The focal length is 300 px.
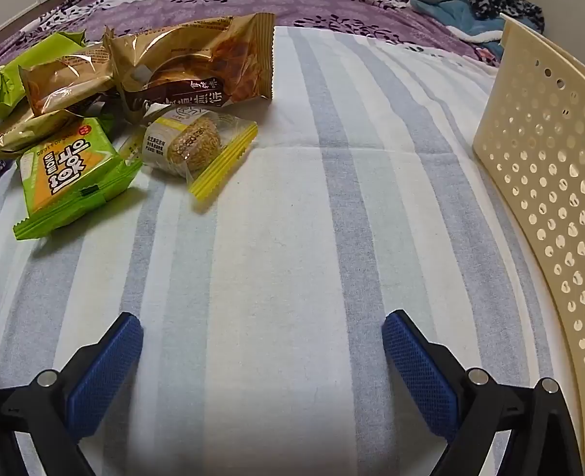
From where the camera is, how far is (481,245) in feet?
0.460

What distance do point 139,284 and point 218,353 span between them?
0.150 ft

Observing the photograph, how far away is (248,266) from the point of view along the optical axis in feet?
0.408

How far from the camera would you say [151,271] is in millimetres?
119

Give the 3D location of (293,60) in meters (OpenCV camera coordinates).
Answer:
(0.004, -0.171, 0.253)

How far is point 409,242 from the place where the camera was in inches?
5.41

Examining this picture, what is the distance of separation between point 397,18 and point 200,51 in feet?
2.858

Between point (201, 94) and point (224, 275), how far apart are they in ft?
0.335

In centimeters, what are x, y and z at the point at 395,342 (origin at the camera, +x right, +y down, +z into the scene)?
(3.9, 3.9, 10.1)

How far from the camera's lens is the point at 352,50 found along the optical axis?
305mm

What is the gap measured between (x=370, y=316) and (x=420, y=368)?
37mm

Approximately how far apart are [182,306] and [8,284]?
4.20 inches

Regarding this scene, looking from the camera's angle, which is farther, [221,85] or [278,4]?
[278,4]

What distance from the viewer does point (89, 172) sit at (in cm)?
11.9

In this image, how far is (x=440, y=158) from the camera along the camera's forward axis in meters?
0.175

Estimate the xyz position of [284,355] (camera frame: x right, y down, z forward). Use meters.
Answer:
(-0.002, 0.044, 0.105)

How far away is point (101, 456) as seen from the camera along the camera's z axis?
2.82 inches

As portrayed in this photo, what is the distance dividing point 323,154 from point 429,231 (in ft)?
0.240

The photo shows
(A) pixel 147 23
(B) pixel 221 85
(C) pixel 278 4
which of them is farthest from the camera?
(C) pixel 278 4

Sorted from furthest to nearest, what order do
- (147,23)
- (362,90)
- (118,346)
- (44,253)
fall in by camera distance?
(147,23) → (362,90) → (44,253) → (118,346)

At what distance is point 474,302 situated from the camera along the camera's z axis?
12.2 centimetres

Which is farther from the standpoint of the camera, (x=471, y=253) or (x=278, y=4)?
(x=278, y=4)

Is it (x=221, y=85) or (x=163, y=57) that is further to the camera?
(x=221, y=85)
